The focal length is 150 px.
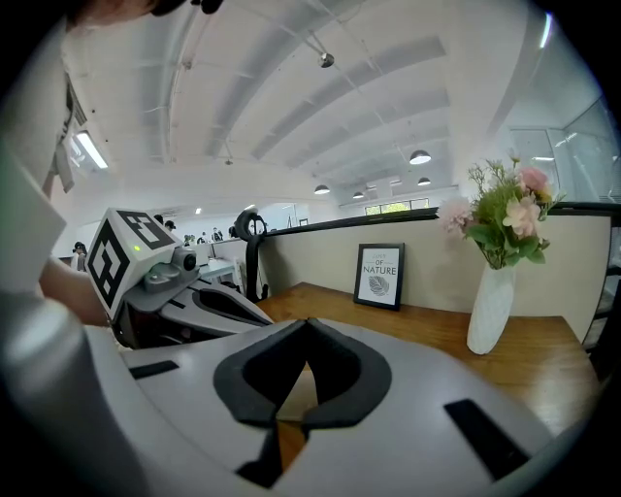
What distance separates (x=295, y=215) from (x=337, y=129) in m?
3.062

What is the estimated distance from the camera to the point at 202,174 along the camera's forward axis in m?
3.272

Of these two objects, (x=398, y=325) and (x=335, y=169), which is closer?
(x=398, y=325)

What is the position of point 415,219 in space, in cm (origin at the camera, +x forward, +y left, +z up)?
(37.4, -31.4, 7.5)

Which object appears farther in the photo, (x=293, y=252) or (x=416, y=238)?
(x=293, y=252)

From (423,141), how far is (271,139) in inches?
172.92

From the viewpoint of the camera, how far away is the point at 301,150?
400.1 cm

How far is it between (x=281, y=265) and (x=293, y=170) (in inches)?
190.78

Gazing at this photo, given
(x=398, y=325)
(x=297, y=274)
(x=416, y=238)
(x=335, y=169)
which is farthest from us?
(x=335, y=169)

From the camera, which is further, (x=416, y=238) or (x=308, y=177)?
(x=308, y=177)

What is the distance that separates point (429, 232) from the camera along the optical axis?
34.6cm

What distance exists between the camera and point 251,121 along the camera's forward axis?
8.375 feet

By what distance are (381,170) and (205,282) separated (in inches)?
248.33

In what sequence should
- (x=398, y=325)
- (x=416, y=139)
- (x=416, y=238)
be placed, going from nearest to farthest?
(x=398, y=325), (x=416, y=238), (x=416, y=139)

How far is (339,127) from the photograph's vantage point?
10.223 ft

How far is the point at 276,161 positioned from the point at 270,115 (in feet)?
6.107

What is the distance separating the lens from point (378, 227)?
1.485ft

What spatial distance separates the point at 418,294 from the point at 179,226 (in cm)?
567.8

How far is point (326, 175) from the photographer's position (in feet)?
17.163

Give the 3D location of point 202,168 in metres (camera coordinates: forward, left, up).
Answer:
(3.236, 2.954, 2.119)

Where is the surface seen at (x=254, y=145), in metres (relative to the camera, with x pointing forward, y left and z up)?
(3.451, 1.511, 2.767)

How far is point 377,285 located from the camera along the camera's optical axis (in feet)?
1.395

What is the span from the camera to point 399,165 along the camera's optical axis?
4512 mm
